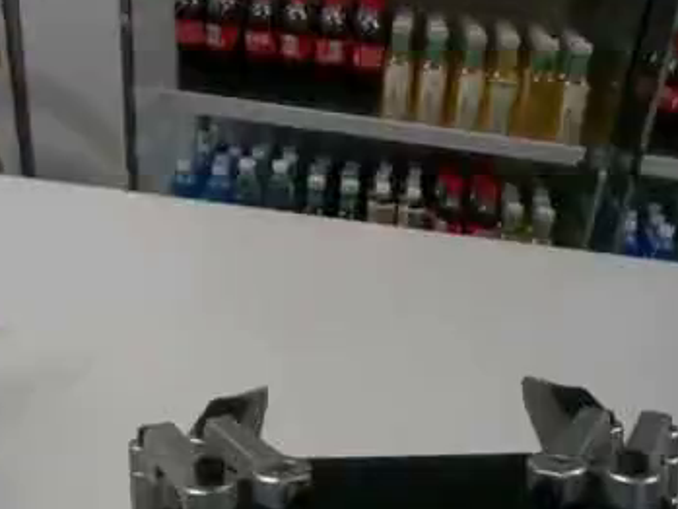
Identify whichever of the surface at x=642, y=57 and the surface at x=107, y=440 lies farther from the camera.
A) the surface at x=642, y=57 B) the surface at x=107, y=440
A
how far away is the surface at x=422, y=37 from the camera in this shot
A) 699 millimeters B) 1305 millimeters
B
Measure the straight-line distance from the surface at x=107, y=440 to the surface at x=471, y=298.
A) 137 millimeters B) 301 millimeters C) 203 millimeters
B
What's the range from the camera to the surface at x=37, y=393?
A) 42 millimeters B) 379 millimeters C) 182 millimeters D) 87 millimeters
B
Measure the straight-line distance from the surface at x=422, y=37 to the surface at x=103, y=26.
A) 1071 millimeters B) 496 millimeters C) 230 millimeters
A
